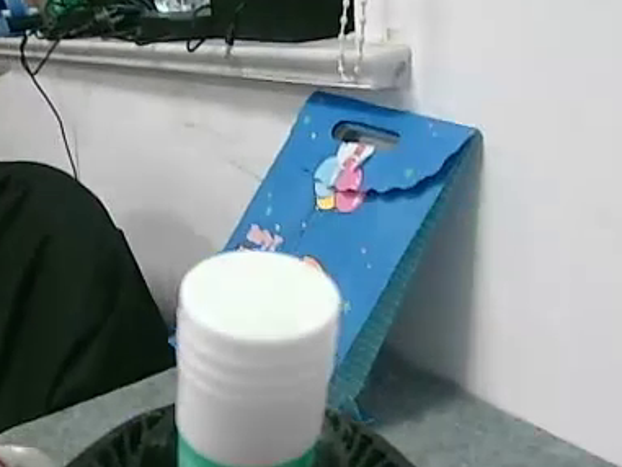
- What's the depth of the point at 353,392 in this frame (cm)? A rough figure will do. Just the number.
= 54
- closest to cam between the point at 314,307 and the point at 36,343?
= point at 314,307
- Find the depth of the point at 562,312. Report lengths in cm. A rough figure will do. Just the number.
= 51
- how far past the point at 604,2 is the point at 371,330, depth-wise
Report lengths in cm. A rough figure will do. Just the number.
= 7
- please estimate depth for the point at 435,84
Report lengths in cm. A rough figure will do. Just the number.
= 57
